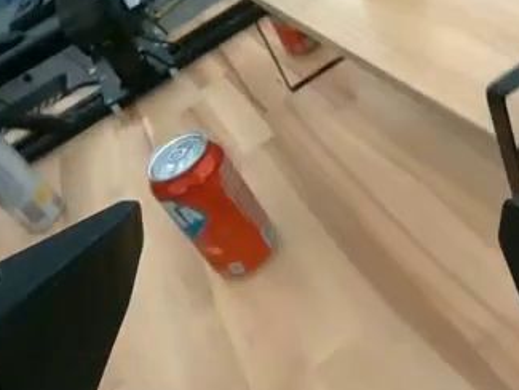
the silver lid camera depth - 40.4 centimetres
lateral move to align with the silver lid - 8.7 centimetres to the left
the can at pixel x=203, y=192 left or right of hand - Left
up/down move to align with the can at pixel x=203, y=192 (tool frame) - 12.3 centimetres down
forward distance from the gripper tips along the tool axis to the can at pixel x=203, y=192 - 25.0 centimetres
